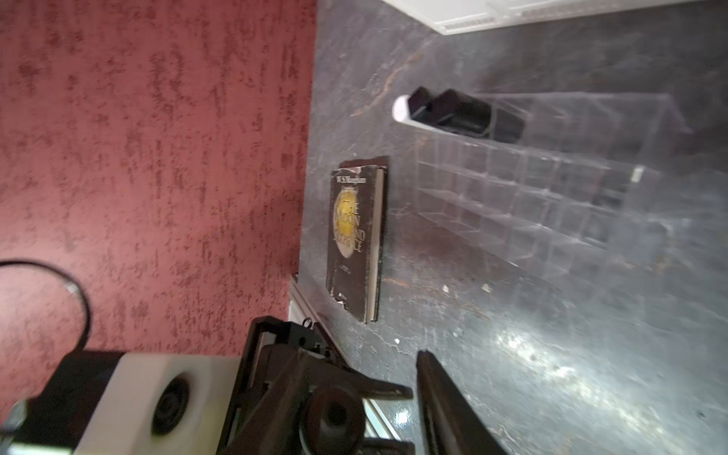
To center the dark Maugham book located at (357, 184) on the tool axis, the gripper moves 0.005 m left and 0.038 m down.
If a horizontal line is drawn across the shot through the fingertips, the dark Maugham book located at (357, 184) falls above it.
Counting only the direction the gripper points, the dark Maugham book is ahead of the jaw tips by 0.313 m.
